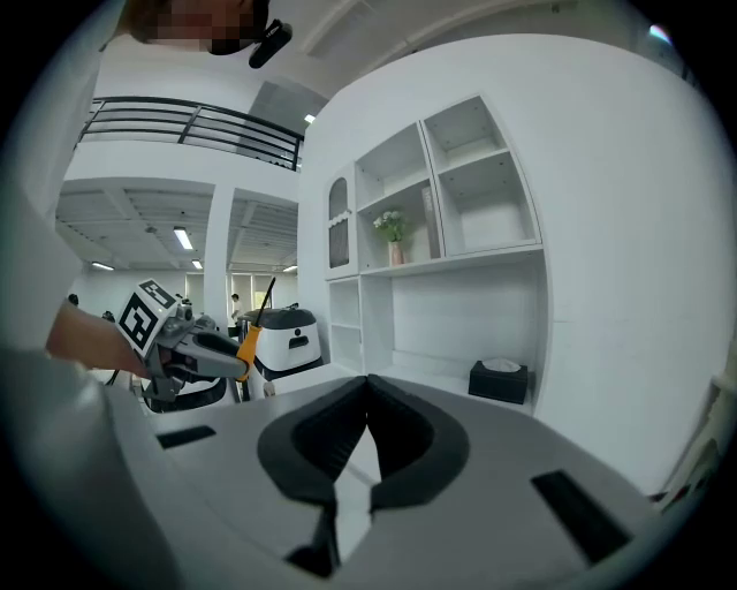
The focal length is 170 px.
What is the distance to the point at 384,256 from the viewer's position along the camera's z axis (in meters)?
0.926

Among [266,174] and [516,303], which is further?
[266,174]

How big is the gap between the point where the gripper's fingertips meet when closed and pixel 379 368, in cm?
82.5

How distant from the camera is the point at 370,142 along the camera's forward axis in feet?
3.383

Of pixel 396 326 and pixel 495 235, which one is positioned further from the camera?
pixel 396 326

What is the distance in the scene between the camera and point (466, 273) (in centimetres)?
68.4

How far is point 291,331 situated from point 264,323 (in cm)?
19.5

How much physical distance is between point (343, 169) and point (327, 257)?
50.9cm

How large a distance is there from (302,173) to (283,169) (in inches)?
9.21

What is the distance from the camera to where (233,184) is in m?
1.378

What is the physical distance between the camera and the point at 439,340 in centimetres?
77.1

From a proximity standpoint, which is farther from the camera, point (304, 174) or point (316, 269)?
point (304, 174)

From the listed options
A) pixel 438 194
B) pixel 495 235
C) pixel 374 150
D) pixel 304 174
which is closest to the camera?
pixel 438 194

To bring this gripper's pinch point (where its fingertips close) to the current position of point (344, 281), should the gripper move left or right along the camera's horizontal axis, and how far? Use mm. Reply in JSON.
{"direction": "left", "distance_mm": 114}

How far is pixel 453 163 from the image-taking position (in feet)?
2.214

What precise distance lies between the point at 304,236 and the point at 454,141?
1.545 meters

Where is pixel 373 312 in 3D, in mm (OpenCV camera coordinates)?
(27, 102, 848)

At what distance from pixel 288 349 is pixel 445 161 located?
4.522 ft

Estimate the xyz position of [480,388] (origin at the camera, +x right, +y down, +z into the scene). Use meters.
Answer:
(0.397, 0.342, 0.506)

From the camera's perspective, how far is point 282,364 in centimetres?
103.9

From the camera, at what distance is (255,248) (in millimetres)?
3609

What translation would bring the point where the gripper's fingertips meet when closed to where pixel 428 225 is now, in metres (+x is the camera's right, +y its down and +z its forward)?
(0.216, -0.284, 0.454)

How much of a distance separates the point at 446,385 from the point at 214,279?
6.266ft

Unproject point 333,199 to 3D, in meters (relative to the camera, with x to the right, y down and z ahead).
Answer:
(-0.201, -0.532, 0.927)

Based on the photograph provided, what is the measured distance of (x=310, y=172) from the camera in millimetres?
1695

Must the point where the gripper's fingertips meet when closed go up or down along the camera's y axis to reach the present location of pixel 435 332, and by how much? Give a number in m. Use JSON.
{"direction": "down", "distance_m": 0.139}

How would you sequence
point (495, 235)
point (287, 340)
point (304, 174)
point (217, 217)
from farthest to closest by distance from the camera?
point (304, 174), point (217, 217), point (287, 340), point (495, 235)
